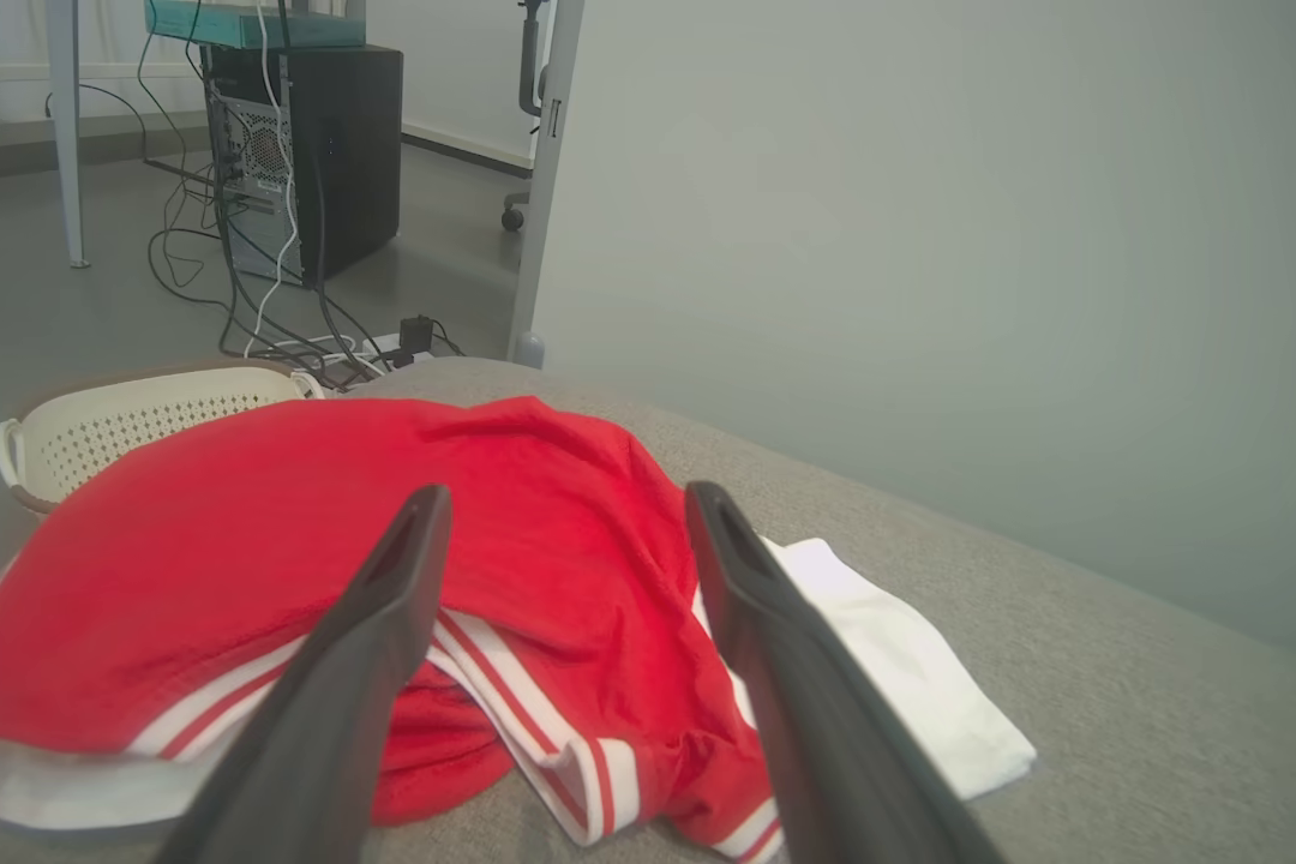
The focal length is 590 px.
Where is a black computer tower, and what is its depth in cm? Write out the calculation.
Position in the image: (341, 82)
Opposite edges: (304, 50), (305, 278)
Size in the image = √((305 - 304)² + (278 - 50)²) = 228 px
Physical size ≈ 43.0 cm
Distance from the camera = focal length · physical size / size in the image = 590 · 43.0 / 228 = 111.3 cm
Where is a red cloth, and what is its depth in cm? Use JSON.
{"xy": [186, 565], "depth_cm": 16.2}
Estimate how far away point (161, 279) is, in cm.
125.3
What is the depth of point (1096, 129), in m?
0.437
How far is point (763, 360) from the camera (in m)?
0.638
